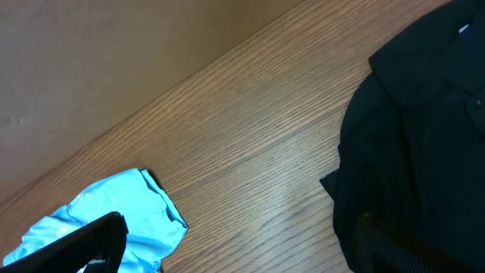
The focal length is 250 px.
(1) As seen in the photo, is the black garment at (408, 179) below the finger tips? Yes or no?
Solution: No.
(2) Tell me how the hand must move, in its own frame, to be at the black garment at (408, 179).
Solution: 0.182 m to the right, 0.083 m down, 0.152 m forward.
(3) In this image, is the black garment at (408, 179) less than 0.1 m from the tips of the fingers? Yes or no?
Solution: No.
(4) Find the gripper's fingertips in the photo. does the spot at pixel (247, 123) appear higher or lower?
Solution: Higher.
